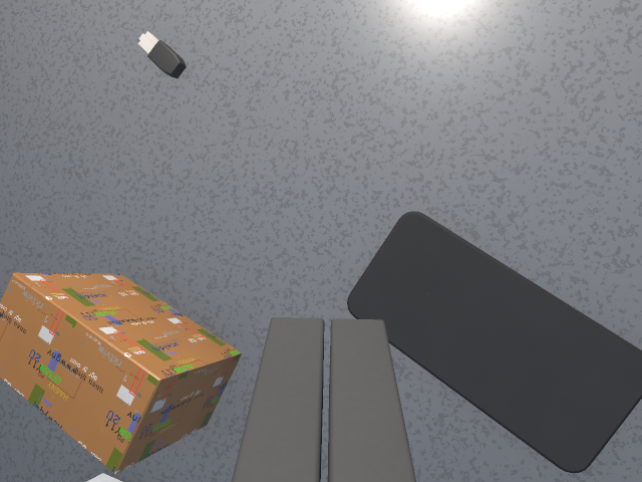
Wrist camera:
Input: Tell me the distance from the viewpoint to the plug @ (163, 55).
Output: Somewhere near 34.4 cm.
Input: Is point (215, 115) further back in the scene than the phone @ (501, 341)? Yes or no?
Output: Yes
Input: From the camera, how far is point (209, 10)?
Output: Maybe 34.9 cm.
